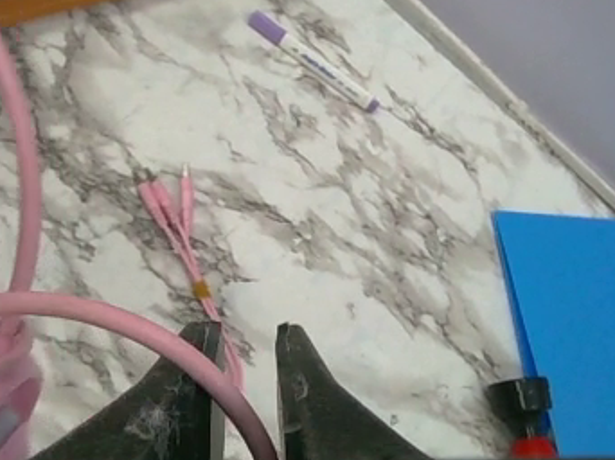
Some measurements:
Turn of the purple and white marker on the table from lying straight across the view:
32 degrees
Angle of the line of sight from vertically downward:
31 degrees
